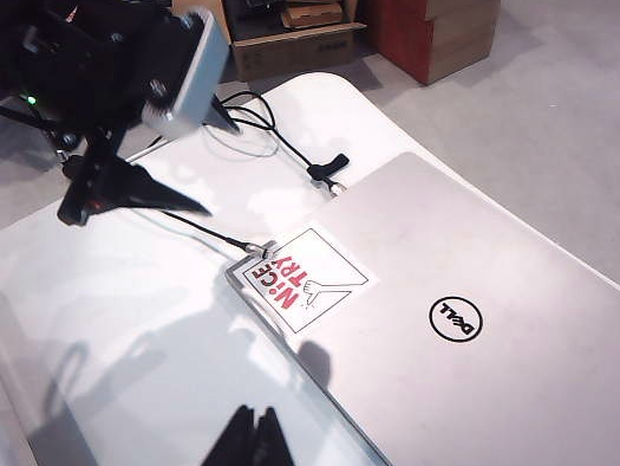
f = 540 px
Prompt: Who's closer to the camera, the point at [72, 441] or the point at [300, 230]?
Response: point at [72, 441]

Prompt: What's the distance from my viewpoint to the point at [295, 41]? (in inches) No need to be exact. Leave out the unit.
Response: 68

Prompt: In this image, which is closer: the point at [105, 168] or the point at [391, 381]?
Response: point at [105, 168]

